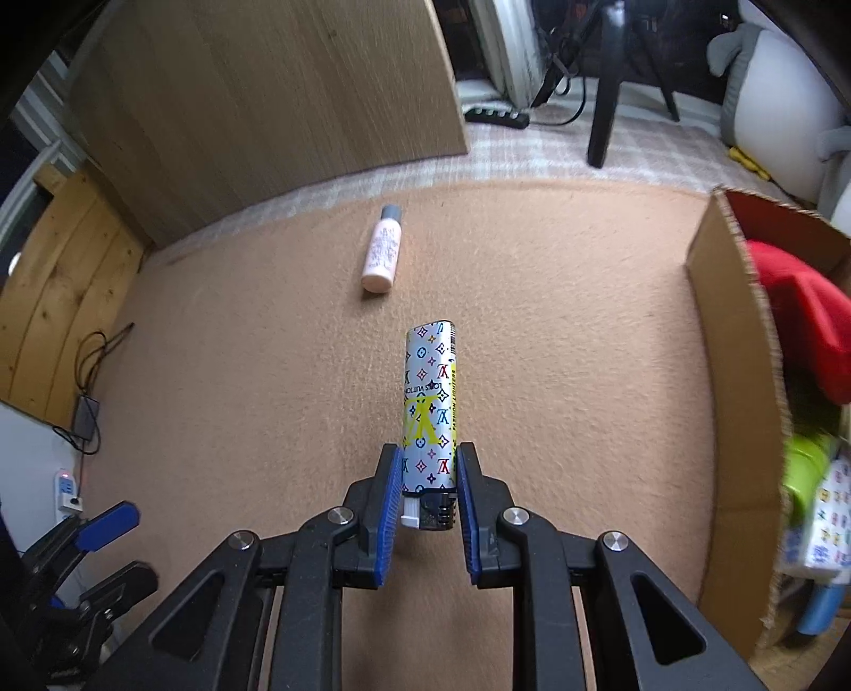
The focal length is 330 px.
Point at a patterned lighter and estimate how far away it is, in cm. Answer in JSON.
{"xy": [431, 410], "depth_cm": 11.2}
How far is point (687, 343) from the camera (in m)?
0.139
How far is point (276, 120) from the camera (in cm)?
23.8
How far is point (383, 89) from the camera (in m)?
0.206
